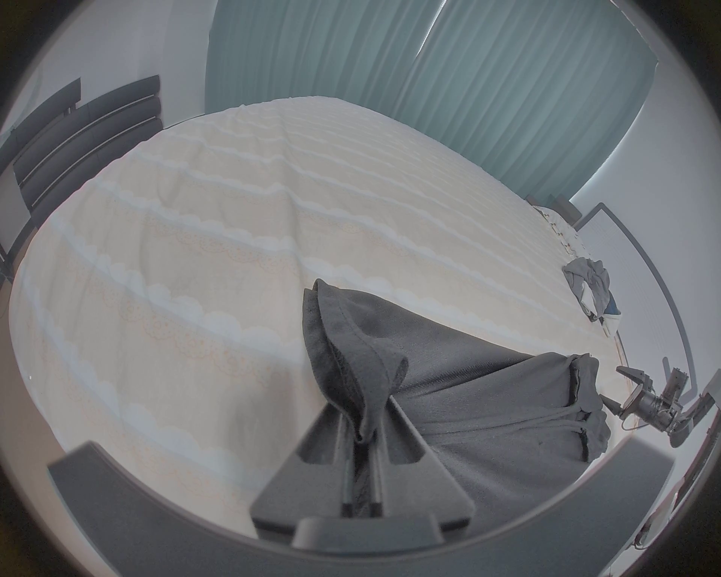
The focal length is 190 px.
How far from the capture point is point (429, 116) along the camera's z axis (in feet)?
3.378

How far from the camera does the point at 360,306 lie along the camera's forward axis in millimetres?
137

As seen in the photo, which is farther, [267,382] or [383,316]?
[383,316]

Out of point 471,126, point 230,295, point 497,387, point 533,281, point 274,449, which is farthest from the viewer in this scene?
point 471,126

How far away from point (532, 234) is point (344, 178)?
0.712 metres

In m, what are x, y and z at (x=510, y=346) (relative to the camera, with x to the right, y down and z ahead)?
(0.183, 0.069, 0.194)

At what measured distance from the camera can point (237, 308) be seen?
0.387 feet

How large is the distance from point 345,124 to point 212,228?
1.730 ft

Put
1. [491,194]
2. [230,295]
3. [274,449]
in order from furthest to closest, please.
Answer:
[491,194] > [230,295] > [274,449]

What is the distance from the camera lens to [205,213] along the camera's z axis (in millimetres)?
150

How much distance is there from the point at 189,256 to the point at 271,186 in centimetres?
11.9

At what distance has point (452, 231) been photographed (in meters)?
0.284

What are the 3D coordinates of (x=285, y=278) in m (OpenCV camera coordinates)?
(-0.055, -0.007, 0.140)

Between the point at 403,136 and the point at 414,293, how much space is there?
2.339 ft

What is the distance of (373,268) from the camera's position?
0.596 ft

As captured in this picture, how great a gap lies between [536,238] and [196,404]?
0.905 meters

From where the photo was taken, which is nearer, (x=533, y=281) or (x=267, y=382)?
(x=267, y=382)

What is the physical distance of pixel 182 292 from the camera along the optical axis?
0.107 metres

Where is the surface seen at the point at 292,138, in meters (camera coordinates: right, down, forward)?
(-0.121, -0.275, 0.292)

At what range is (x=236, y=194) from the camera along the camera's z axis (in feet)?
0.572

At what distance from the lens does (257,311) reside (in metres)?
0.122

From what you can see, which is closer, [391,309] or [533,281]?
[391,309]

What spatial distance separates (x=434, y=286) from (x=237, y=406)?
0.197 metres
